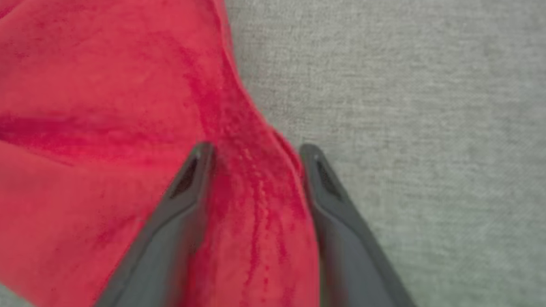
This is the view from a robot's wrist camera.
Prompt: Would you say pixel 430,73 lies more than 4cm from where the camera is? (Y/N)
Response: Y

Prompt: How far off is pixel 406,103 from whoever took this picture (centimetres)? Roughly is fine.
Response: 10

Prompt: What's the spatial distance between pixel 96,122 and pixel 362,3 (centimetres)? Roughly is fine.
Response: 10

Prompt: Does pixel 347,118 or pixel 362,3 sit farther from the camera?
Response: pixel 362,3

